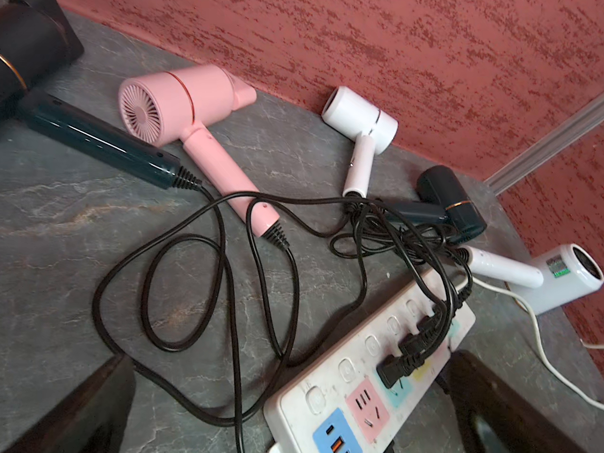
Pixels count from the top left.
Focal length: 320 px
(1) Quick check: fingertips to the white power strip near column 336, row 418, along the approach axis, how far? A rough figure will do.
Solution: about 0.09 metres
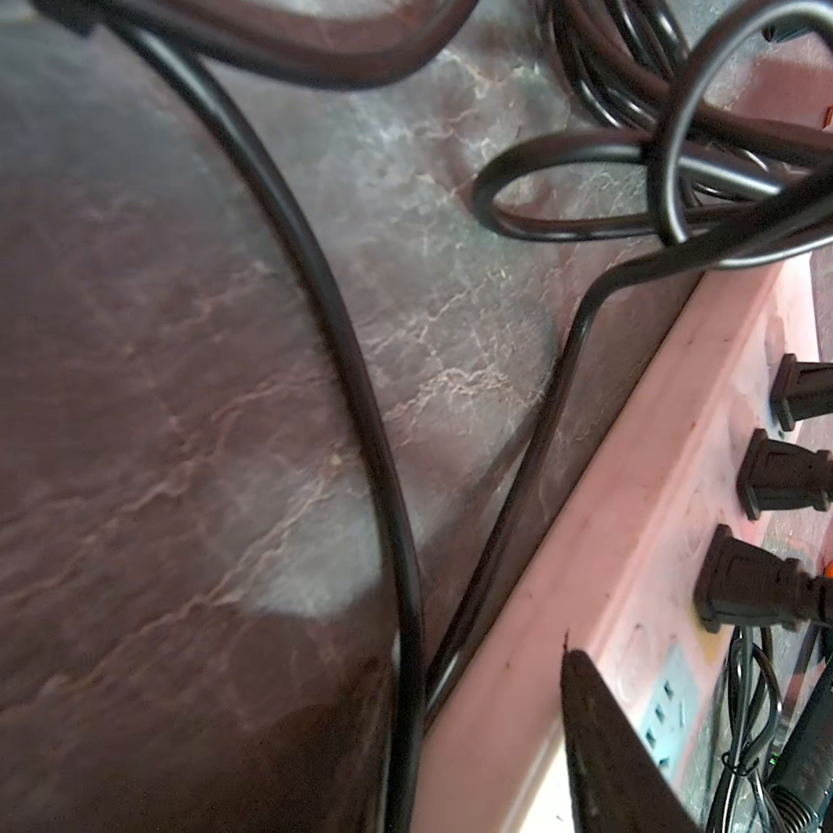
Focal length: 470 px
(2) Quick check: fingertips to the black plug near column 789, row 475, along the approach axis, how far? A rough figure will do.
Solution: about 0.06 metres
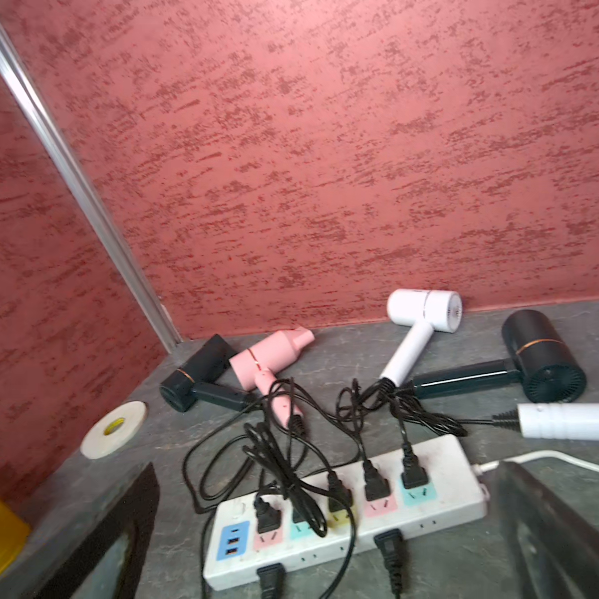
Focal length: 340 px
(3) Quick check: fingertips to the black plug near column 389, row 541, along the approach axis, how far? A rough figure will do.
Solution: about 0.13 metres
